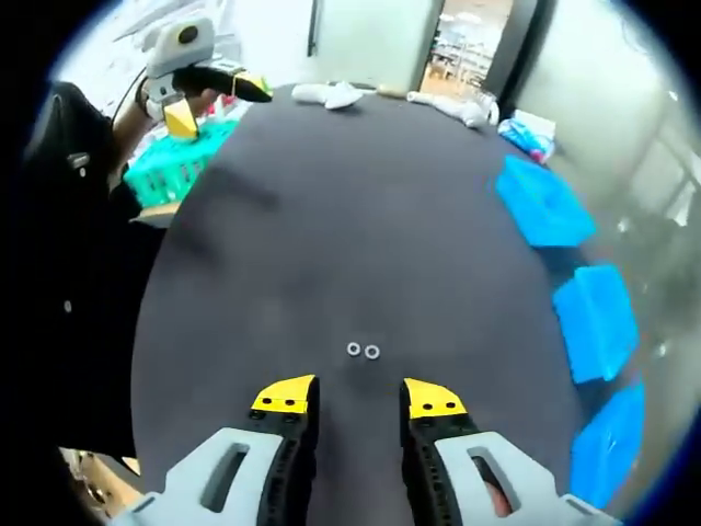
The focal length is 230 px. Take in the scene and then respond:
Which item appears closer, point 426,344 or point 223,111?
point 426,344

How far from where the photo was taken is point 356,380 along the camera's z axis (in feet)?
0.456

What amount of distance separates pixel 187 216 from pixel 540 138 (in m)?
0.656

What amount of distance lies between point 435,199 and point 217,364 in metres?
0.255

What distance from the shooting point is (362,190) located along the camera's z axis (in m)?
0.229

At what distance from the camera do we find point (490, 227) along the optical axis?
0.232 metres

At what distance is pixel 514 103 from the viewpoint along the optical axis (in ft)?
1.523

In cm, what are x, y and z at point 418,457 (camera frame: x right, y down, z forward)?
(1.8, 5.7, 5.2)

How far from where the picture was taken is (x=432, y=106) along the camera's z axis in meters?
0.427

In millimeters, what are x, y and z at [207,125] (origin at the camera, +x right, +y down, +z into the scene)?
(-938, -892, 978)

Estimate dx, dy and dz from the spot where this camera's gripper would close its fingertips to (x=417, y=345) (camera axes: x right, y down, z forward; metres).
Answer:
(0.029, -0.002, 0.029)

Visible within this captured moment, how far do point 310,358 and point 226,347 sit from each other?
0.200 feet

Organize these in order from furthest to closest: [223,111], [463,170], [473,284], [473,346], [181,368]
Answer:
[223,111] > [463,170] > [473,284] > [473,346] > [181,368]

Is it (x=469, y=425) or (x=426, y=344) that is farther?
(x=426, y=344)

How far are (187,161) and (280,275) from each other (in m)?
1.318

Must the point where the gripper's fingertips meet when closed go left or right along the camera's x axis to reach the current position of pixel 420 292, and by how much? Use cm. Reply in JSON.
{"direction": "right", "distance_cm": 3.5}

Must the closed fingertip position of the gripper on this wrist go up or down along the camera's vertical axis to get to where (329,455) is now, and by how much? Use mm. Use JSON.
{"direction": "down", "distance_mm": 60}

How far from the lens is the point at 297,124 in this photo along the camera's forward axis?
0.295m

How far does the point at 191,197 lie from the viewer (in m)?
0.199

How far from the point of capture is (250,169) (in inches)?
9.01

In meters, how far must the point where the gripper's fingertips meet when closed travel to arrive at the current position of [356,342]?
0.029

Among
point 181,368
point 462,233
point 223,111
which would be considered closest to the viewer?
point 181,368

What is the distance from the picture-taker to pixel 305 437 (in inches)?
2.39

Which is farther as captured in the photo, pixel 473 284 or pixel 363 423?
pixel 473 284

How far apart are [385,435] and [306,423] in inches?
3.36

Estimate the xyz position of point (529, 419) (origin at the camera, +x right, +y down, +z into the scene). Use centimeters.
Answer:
(14.6, 12.8, 12.9)

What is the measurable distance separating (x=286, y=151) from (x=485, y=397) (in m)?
0.329
